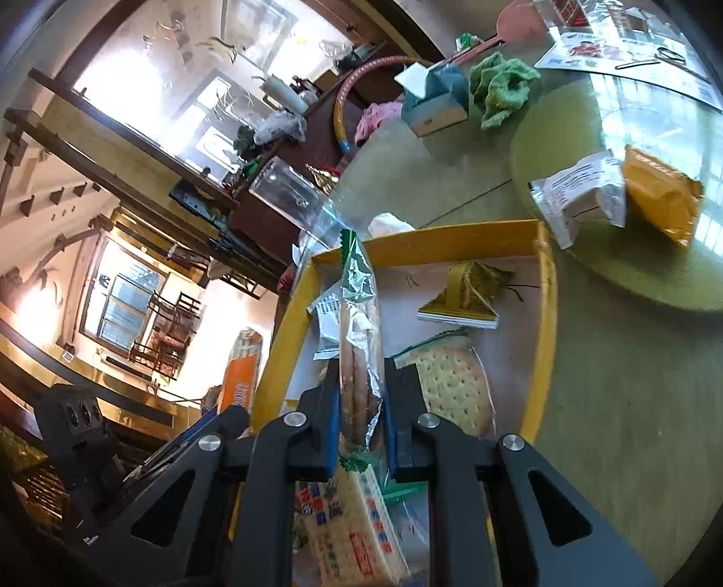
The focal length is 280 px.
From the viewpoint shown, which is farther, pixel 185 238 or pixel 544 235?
pixel 185 238

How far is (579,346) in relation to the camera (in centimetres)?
14.1

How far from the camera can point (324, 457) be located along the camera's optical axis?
0.07 m

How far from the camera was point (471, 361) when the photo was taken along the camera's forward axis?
14.8cm

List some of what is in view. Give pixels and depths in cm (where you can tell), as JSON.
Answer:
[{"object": "printed cracker pack", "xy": [353, 533], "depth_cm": 11.3}, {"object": "green-and-yellow wedge pack", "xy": [466, 294], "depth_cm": 15.6}, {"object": "white packet", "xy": [583, 199], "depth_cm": 12.6}, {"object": "tissue box", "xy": [434, 100], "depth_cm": 28.0}, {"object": "glass turntable", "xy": [633, 271]}, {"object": "green cloth", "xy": [502, 86], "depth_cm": 22.5}]

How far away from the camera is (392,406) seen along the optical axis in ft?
0.29

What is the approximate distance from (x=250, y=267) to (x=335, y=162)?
2.139ft

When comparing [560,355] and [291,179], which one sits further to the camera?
[291,179]

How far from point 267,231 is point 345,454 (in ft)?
4.04

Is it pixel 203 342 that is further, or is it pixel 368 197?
pixel 203 342

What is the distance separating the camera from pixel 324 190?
0.50 m

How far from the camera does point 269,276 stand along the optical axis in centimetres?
136.0

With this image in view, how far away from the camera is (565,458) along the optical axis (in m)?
0.12

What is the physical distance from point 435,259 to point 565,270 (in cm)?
10.6

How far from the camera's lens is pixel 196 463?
2.22 inches

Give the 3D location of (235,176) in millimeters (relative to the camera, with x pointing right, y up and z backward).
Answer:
(-593, 582, -1155)

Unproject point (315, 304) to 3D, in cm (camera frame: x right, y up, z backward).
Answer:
(-4.4, -0.7, -27.8)

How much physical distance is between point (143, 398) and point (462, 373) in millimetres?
2380
